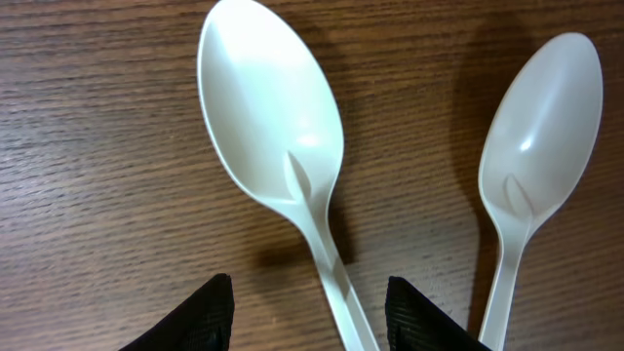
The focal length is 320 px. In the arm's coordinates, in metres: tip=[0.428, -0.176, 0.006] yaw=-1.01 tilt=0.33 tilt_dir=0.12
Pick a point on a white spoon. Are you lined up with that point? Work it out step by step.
White spoon: pixel (540, 140)
Where the gripper would land: (302, 268)
Error right in the image ≈ 0.075 m
Error up in the image ≈ 0.045 m
Image right, in the arm's axes = (cos(yaw), sin(yaw)) = (cos(-1.01), sin(-1.01)) = (0.532, -0.847)
Image up, in the arm's axes = (-sin(yaw), cos(yaw)) = (0.847, 0.532)
Move = error right × image right + error up × image up = 0.075 × (0.532, -0.847) + 0.045 × (0.847, 0.532) = (0.078, -0.040) m
Goal = tip + move = (0.428, -0.176) + (0.078, -0.040) = (0.506, -0.216) m
Distance to move = √(0.078² + (-0.040)²) = 0.088 m
Lined up (within 0.02 m)? 0.088 ≥ 0.02, so no
